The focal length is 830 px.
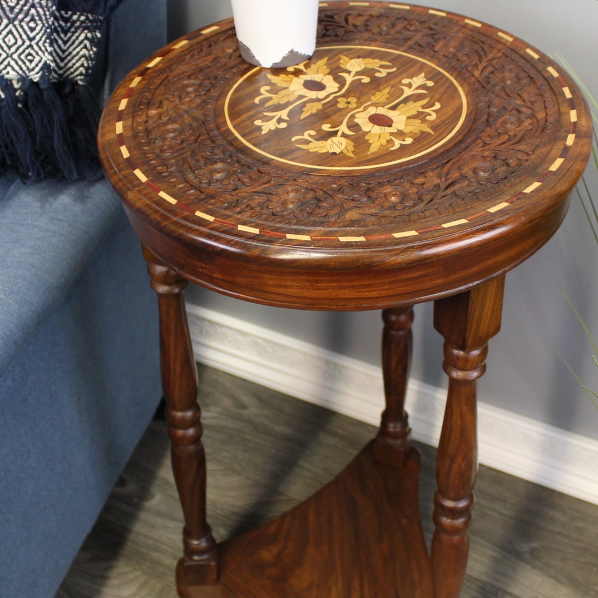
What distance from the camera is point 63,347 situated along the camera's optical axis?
1113 millimetres

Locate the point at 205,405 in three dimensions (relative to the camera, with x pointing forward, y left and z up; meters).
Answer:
(1.63, 0.18, -0.21)

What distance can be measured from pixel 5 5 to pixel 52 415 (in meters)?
0.52

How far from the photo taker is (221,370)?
5.62 ft

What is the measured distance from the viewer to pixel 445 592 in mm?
1044

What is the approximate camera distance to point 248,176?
822 mm

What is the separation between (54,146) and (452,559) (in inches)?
28.7

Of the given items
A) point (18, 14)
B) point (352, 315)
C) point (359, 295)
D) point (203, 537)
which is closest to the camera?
point (359, 295)

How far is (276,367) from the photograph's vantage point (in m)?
1.64

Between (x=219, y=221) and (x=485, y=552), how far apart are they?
0.86m

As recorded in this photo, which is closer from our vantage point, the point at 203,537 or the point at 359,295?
the point at 359,295

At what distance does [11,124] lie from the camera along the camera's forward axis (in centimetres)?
108

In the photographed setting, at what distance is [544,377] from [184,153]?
2.57 ft

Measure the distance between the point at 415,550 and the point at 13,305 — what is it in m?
0.71

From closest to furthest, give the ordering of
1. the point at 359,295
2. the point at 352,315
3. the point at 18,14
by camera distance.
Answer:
the point at 359,295, the point at 18,14, the point at 352,315

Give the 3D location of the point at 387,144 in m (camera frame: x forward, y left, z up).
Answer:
(0.86, -0.09, 0.16)

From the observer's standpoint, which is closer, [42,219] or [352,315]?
[42,219]

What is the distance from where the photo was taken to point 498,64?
969 millimetres

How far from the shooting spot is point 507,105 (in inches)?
35.3

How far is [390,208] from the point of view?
76 cm

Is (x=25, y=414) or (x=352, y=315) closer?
(x=25, y=414)

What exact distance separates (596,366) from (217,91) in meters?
0.74

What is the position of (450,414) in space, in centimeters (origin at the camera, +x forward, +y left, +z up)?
(91, -17, -13)
